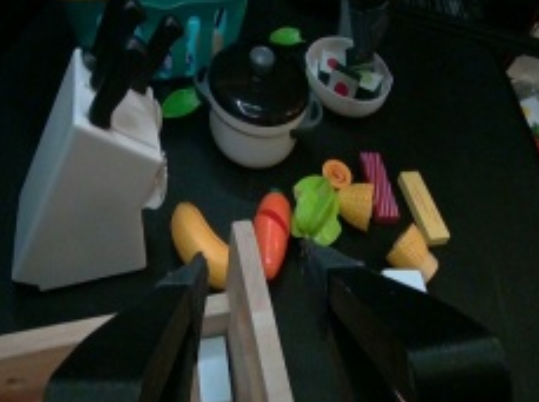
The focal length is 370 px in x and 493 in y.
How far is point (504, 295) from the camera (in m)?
0.381
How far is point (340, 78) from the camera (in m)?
0.479
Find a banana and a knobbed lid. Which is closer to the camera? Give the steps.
Banana: at (191, 233), depth ≈ 33.4 cm
Knobbed lid: at (262, 85), depth ≈ 38.3 cm
Depths: 33.4 < 38.3
Closer to the camera: banana
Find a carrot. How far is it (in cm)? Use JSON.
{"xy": [274, 215], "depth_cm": 34.9}
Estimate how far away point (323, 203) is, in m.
0.347
